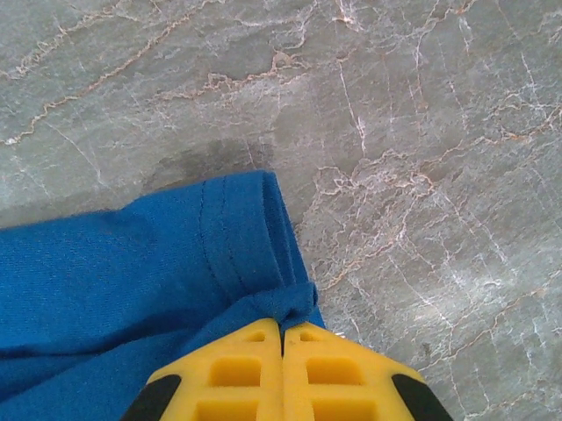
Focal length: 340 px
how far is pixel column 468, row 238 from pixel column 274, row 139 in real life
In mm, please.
86
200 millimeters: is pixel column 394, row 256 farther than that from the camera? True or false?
False.
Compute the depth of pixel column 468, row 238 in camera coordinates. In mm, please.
135
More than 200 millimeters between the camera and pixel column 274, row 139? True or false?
False.
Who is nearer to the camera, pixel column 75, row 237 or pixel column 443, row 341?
pixel column 75, row 237
